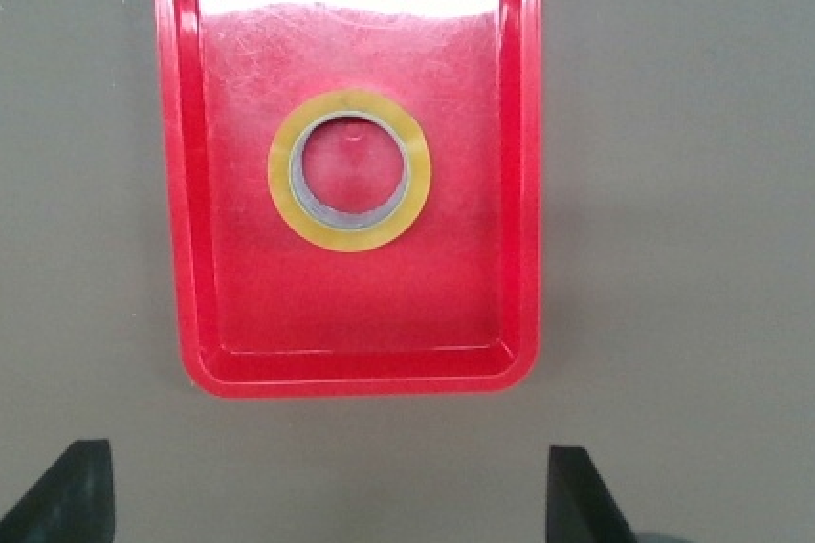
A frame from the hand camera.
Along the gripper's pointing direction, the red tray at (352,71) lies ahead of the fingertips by 39 centimeters.
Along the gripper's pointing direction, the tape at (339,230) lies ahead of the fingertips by 35 centimeters.
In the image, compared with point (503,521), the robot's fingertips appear higher.
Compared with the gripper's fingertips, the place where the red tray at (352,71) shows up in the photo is higher.
